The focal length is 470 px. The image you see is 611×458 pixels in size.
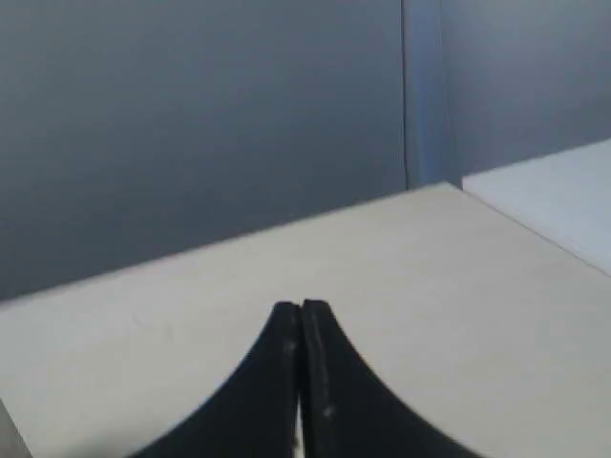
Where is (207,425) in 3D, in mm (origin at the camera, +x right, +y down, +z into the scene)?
(-13, 30, 66)

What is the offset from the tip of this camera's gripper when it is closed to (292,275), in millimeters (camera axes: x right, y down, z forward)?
(-13, 48, 446)

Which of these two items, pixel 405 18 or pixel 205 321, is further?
pixel 405 18

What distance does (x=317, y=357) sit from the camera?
3.48 inches

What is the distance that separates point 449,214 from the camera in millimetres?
638

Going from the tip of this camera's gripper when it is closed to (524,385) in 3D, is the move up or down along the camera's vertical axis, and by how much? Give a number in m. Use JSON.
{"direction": "down", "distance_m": 0.104}

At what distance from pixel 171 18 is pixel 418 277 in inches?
21.00

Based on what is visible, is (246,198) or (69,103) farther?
(246,198)

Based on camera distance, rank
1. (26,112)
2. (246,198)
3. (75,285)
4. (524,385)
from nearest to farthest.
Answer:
1. (524,385)
2. (75,285)
3. (26,112)
4. (246,198)

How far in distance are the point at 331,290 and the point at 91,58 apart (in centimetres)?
51.8

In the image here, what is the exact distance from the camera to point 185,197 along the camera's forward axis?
2.736 feet

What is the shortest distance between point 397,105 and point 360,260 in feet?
1.267

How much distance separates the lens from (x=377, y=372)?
1.334 ft

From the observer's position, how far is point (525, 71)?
0.830 metres

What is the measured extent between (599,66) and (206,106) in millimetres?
697

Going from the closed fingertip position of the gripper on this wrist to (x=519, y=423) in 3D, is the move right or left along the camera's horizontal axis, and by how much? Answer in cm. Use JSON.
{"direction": "right", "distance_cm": 15.4}

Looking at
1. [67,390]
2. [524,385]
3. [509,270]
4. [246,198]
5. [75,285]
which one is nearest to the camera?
[524,385]

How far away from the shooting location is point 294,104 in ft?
2.670

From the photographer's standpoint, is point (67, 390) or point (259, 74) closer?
point (67, 390)

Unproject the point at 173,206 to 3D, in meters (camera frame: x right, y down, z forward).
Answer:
(-0.232, -0.005, 0.835)

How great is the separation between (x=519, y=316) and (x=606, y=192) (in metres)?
0.292

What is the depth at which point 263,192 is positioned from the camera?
0.859 meters

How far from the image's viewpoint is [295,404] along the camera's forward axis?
2.98 inches

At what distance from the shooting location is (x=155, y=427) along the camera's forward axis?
39.6 centimetres

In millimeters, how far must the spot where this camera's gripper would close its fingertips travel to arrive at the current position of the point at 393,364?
318

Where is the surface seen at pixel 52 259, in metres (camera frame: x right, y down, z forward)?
(-0.438, 0.086, 0.825)

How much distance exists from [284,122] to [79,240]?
1.349 ft
